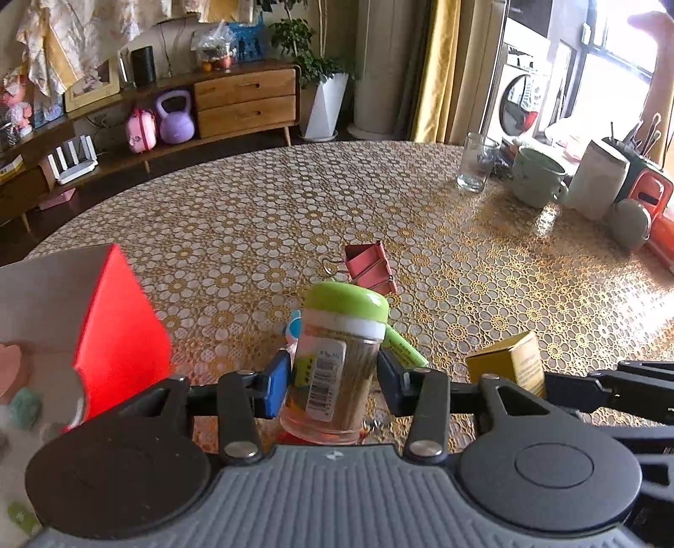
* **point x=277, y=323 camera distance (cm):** 26.0
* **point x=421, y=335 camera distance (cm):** 25.8
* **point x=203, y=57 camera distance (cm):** 117.2
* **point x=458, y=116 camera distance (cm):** 151.7
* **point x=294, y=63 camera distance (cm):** 134.0
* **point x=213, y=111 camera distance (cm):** 127.2
